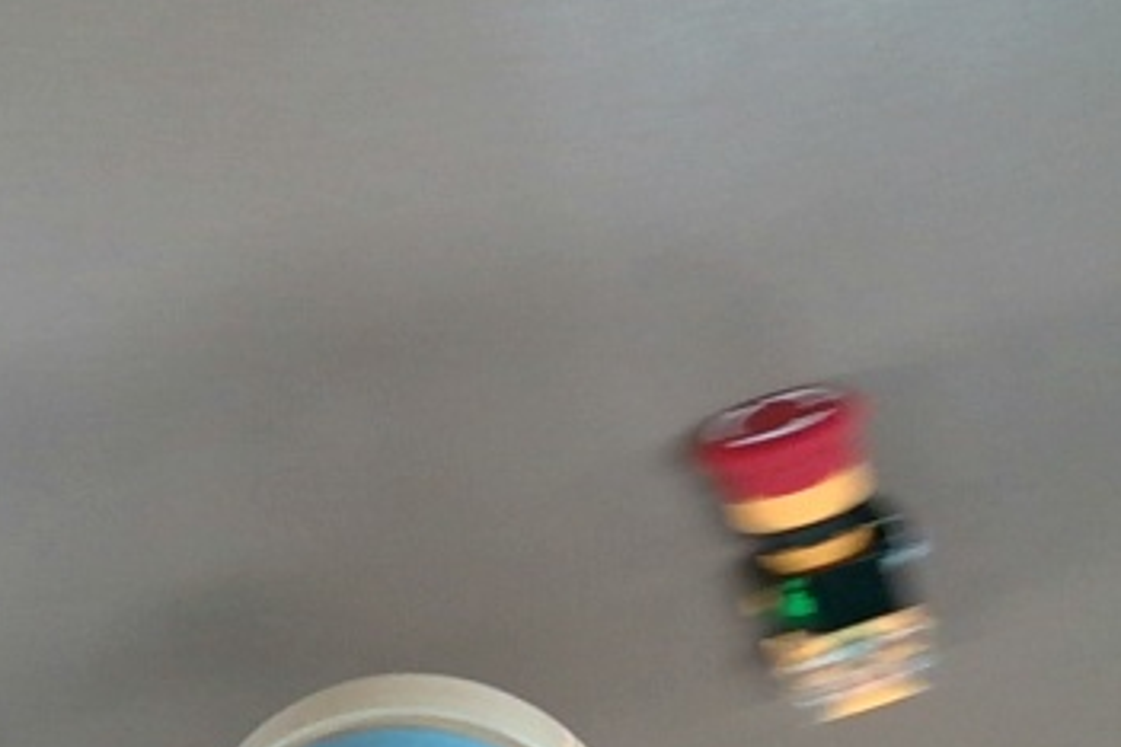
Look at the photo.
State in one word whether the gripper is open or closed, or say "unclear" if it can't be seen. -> Unclear
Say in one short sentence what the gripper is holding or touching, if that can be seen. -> No gripper fingers are in view, so nothing can be seen being held or touched.
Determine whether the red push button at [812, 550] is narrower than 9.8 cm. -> Yep
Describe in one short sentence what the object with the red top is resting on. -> The object with the red top is lying on a plain grey surface.
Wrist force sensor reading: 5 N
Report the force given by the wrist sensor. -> 5 N
